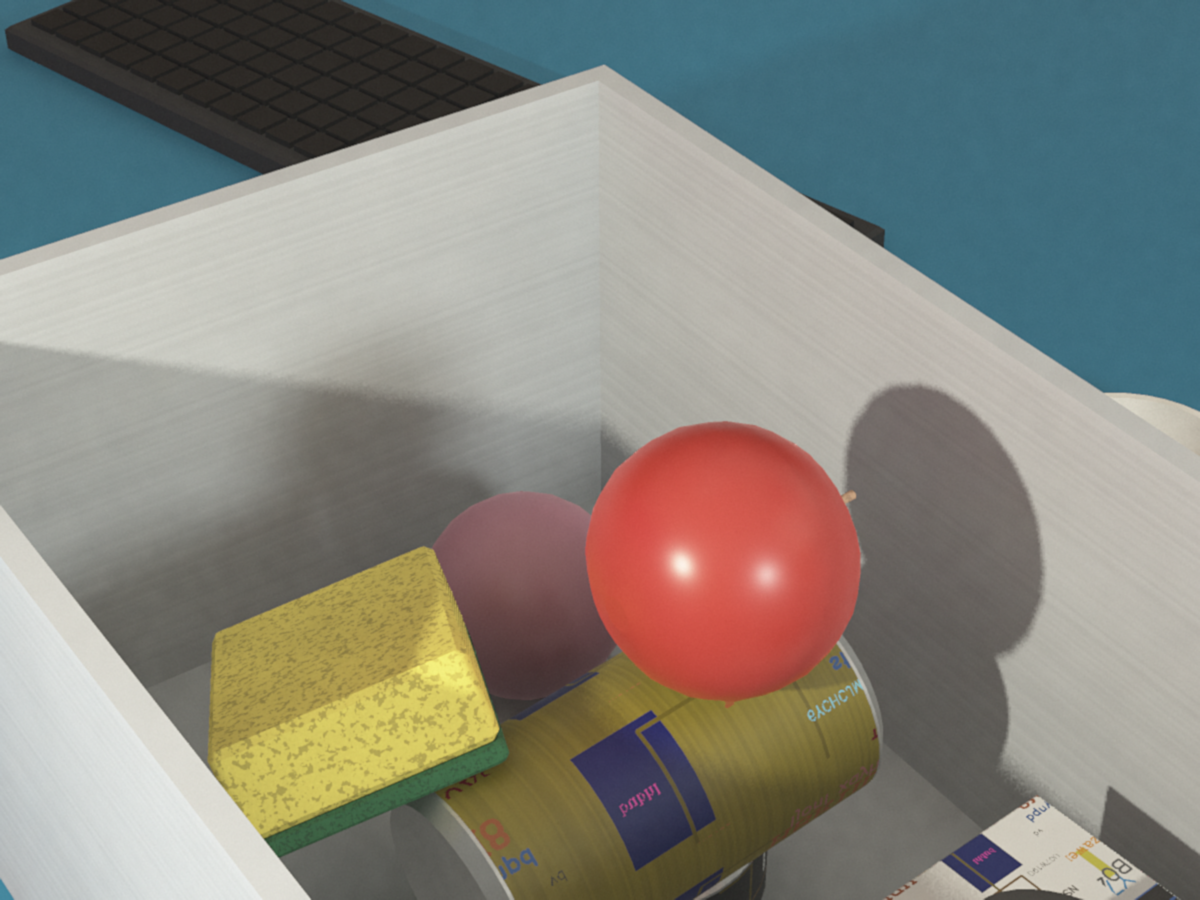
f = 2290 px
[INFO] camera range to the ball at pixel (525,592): 70.2 centimeters
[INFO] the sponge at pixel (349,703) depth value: 56.6 centimeters
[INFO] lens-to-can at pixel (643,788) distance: 58.0 centimeters
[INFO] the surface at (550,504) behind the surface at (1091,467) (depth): 12.8 centimeters
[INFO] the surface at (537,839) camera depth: 56.8 centimeters
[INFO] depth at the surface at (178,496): 71.7 centimeters
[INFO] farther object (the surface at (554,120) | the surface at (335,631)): the surface at (554,120)
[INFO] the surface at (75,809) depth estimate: 56.8 centimeters
